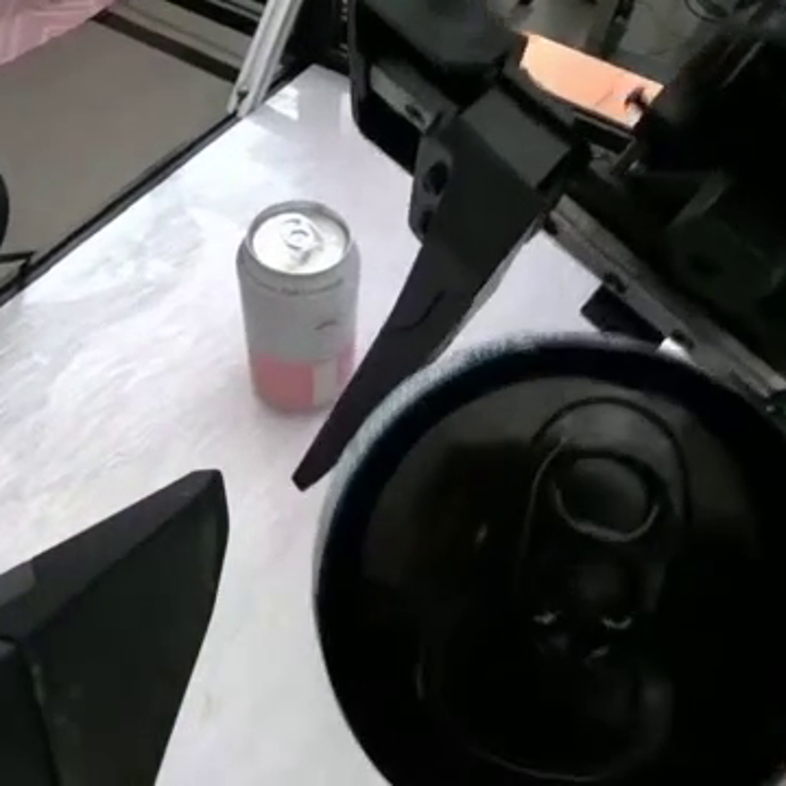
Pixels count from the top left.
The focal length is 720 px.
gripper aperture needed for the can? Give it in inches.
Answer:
~2.4 in
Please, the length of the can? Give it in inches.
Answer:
~4.9 in
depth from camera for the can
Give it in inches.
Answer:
~14.3 in
